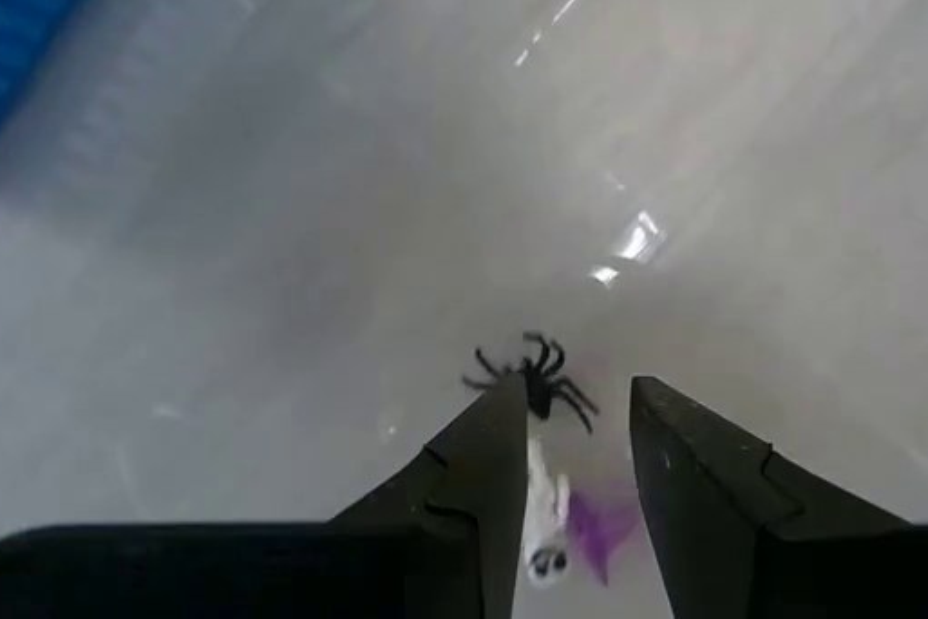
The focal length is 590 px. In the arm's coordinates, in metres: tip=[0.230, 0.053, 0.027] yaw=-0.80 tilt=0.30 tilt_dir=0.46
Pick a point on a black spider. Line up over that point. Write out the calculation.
Black spider: pixel (549, 384)
Spot straight below the gripper: (556, 367)
Gap right in the image: about -0.003 m
Gap up in the image: about -0.004 m
Image right, in the arm's axes = (cos(yaw), sin(yaw)) = (cos(-0.80), sin(-0.80)) = (0.697, -0.717)
Image up, in the arm's axes = (-sin(yaw), cos(yaw)) = (0.717, 0.697)
Move = gap right * image right + gap up * image up = -0.003 * (0.697, -0.717) + (-0.004) * (0.717, 0.697) = (-0.005, -0.001) m
Target = tip + move = (0.230, 0.053) + (-0.005, -0.001) = (0.225, 0.052) m
Length of the move = sqrt((-0.005)^2 + (-0.001)^2) = 0.005 m
Lined up before the move (within 0.02 m)? 0.005 < 0.02, so yes
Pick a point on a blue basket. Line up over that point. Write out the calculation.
Blue basket: pixel (9, 4)
Spot straight below the gripper: (556, 367)
Gap right in the image: about -0.104 m
Gap up in the image: about 0.073 m
Image right, in the arm's axes = (cos(yaw), sin(yaw)) = (cos(-0.80), sin(-0.80)) = (0.697, -0.717)
Image up, in the arm's axes = (-sin(yaw), cos(yaw)) = (0.717, 0.697)
Move = gap right * image right + gap up * image up = -0.104 * (0.697, -0.717) + 0.073 * (0.717, 0.697) = (-0.020, 0.125) m
Target = tip + move = (0.230, 0.053) + (-0.020, 0.125) = (0.210, 0.178) m
Length of the move = sqrt((-0.020)^2 + 0.125^2) = 0.127 m
Lined up before the move (within 0.02 m)? 0.127 >= 0.02, so no
